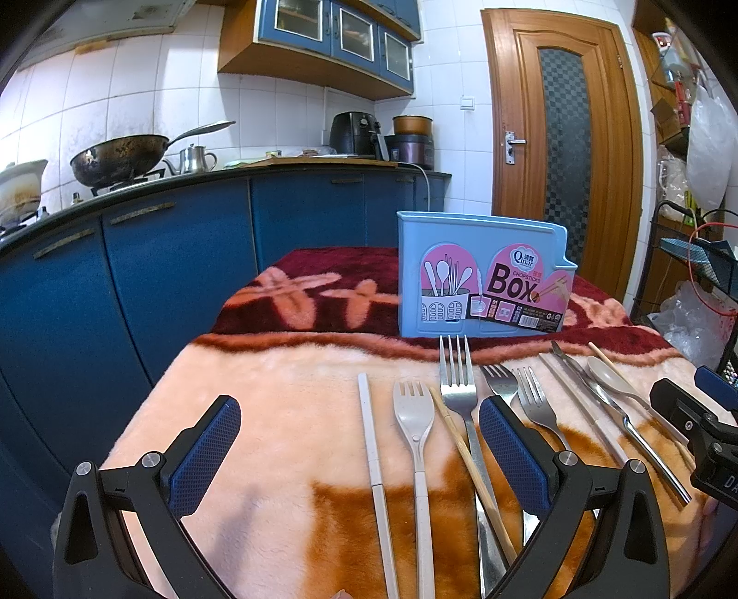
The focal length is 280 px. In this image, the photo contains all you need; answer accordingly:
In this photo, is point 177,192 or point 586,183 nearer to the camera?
point 177,192

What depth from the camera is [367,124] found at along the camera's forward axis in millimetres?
1100

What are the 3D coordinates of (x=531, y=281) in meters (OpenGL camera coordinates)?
(0.157, 0.031, -0.231)

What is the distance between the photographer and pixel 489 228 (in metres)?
0.21

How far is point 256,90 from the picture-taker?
3.028 ft

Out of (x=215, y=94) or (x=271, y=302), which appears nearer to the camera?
(x=271, y=302)

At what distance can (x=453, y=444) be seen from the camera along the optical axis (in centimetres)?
14.9

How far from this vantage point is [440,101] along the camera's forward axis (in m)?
1.28

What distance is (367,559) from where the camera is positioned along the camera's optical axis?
91 mm

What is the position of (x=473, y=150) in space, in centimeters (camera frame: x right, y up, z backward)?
(61.7, 92.2, -131.3)

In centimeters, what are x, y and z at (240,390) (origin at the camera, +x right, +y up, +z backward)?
(-9.0, -5.5, -19.2)

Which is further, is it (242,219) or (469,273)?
(242,219)

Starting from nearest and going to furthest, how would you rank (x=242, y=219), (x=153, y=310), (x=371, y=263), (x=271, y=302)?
(x=271, y=302)
(x=371, y=263)
(x=153, y=310)
(x=242, y=219)

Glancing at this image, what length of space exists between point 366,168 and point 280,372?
91.7 centimetres

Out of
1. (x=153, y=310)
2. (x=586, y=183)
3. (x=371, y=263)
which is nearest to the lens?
(x=371, y=263)

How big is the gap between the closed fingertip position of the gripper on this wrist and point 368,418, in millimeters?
47

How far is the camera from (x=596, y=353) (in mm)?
211

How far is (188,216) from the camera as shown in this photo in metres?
0.52

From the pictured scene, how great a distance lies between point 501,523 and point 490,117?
1.71 metres

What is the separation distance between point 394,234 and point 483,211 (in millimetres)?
636

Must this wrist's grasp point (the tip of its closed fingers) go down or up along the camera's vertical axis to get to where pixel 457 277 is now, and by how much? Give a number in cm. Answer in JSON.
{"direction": "up", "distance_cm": 6.7}

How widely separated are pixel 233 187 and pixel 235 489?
66.3 centimetres

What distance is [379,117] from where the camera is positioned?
1540 millimetres

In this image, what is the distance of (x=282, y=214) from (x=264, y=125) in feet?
2.29

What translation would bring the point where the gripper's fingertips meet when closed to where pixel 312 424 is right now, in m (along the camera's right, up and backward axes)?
(-0.031, -0.033, -0.036)

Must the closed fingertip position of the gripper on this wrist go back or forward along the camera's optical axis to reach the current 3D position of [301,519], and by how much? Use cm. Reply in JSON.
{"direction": "back", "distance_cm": 2.1}

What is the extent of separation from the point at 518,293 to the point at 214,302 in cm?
65.5
